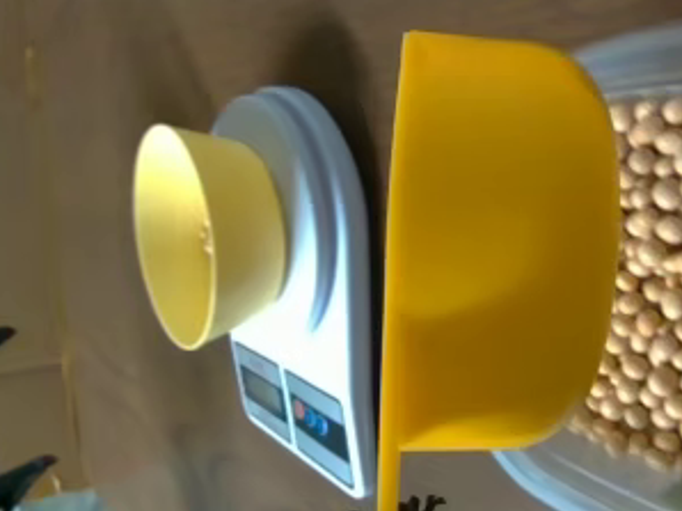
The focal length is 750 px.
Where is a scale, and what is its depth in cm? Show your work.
Pixel: (298, 347)
Opposite edges: (283, 88), (313, 468)
Span in pixels = √((313 − 283)² + (468 − 88)²) = 381 px
Physical span ≈ 22.0 cm
Depth = focal length × physical span / span in pixels = 750 × 22.0 / 381 = 43.3 cm
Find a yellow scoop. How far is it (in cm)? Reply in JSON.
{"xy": [502, 177], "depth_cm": 9.7}
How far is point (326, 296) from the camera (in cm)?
38.3
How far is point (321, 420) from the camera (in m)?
0.425
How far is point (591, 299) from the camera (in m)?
0.100
